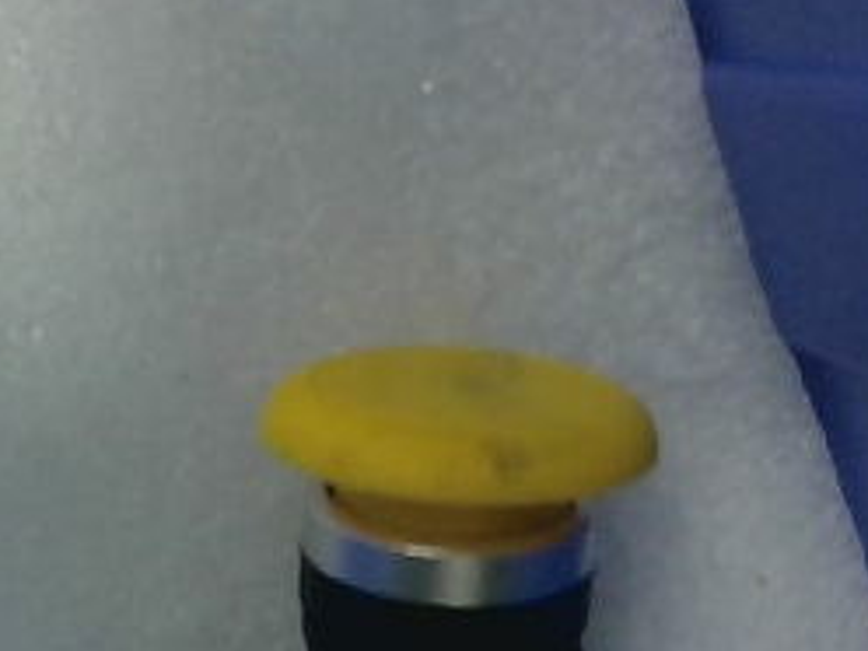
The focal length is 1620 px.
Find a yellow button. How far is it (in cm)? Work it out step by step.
Location: (425, 421)
Endpoints: (264, 428), (652, 428)
Apparent size = 652 - 264 = 388 px
True size: about 3.8 cm
Depth = focal length * true size / apparent size = 1620 * 3.8 / 388 = 15.9 cm
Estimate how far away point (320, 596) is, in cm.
16.3
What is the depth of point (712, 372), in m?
0.182
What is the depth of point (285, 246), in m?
0.177
